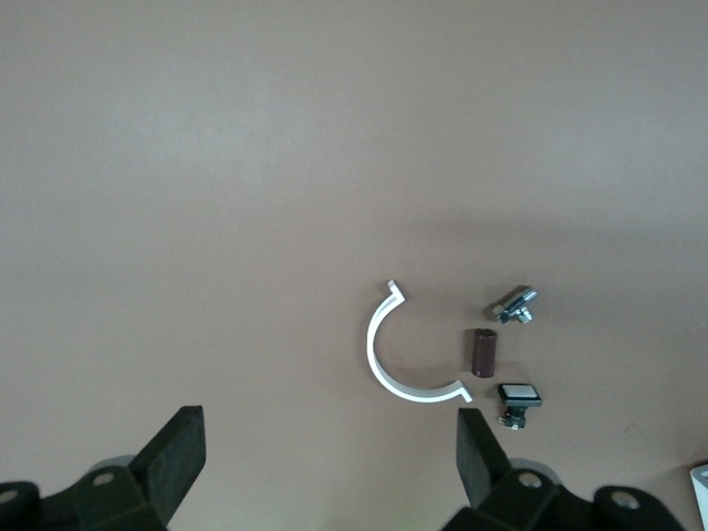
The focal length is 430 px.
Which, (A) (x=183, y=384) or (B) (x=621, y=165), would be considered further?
(A) (x=183, y=384)

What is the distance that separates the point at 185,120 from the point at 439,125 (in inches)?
12.48

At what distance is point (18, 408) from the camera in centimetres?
62.4

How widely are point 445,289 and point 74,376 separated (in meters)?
0.541

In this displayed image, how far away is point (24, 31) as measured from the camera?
1.683 feet

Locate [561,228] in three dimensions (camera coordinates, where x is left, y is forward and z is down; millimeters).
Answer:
(-265, 555, -54)

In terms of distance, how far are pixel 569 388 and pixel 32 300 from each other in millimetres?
759

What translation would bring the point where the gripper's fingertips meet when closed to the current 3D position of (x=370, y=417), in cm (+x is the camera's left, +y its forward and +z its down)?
(-2.8, 45.3, 15.0)

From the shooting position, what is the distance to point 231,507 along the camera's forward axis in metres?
0.654

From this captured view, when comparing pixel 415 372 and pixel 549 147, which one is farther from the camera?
pixel 415 372

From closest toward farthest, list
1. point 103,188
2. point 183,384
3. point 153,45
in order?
point 153,45 → point 103,188 → point 183,384

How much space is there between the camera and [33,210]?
56.0 centimetres

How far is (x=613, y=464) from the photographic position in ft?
2.062

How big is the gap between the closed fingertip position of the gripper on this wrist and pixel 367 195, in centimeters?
41.7

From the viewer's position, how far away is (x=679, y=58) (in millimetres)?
509

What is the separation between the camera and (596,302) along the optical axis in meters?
0.576

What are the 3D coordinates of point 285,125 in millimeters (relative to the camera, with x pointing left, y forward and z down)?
(89, 532, -180)

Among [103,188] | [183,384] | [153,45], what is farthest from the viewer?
[183,384]

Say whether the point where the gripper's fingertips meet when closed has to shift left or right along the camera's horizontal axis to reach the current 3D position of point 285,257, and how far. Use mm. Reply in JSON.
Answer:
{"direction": "left", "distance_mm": 84}

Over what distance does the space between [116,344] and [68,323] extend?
0.237 feet

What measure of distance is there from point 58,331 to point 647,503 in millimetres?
700

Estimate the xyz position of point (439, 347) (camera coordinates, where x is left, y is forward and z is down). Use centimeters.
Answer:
(-11.4, 59.3, 10.7)

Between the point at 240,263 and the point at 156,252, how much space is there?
0.372 feet

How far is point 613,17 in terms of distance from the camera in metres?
0.500

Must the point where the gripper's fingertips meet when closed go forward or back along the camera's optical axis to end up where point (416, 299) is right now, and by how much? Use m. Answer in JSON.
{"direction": "forward", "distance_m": 0.414}

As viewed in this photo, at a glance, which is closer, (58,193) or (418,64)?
(418,64)

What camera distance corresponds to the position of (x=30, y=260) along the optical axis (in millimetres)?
575
